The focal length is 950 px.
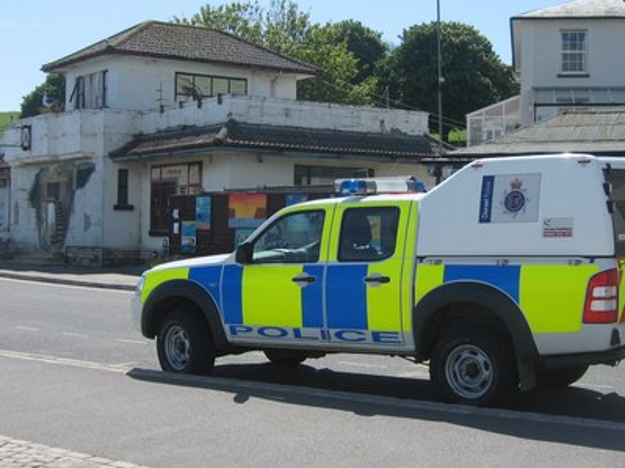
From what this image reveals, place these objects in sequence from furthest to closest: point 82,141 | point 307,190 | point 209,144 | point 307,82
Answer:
point 307,82 > point 82,141 > point 209,144 > point 307,190

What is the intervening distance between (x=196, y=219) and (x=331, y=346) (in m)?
17.9

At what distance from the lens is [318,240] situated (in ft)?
30.1

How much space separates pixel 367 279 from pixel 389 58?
65785 millimetres

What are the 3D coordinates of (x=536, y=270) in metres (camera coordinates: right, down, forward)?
(1.82, 0.29, 7.69)

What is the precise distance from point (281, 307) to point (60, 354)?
168 inches

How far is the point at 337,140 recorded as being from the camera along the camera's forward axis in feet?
103

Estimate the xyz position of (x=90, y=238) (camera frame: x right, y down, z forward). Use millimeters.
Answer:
(-7801, 162, 33380)

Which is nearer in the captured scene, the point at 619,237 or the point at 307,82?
the point at 619,237

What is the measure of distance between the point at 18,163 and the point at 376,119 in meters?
15.1

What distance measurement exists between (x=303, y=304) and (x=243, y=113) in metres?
21.2

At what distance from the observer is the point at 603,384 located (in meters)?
9.59

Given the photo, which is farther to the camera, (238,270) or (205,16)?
(205,16)

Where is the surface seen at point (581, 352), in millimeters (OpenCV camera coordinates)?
(2152, 951, 7552)

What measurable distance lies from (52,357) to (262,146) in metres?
17.3

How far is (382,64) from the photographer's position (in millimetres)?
73535

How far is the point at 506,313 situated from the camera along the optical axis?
25.4ft

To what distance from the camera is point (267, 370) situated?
35.4 feet

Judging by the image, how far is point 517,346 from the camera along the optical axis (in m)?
7.74

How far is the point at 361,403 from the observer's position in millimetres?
8621

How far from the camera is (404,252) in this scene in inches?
335

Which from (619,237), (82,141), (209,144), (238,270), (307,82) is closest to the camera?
(619,237)

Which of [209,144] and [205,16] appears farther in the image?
[205,16]
